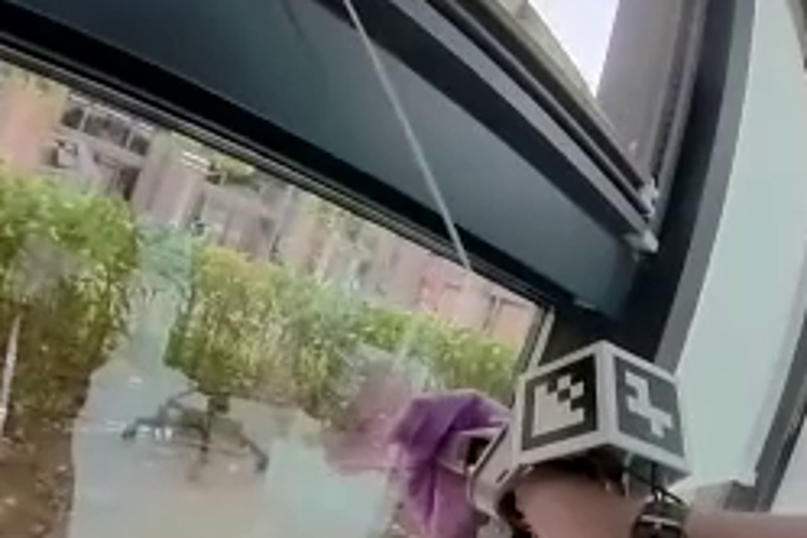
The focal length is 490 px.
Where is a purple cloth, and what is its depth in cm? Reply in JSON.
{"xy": [435, 497], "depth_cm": 39.6}
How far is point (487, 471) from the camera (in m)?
0.303
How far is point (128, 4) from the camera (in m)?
0.162
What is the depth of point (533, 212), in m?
0.323
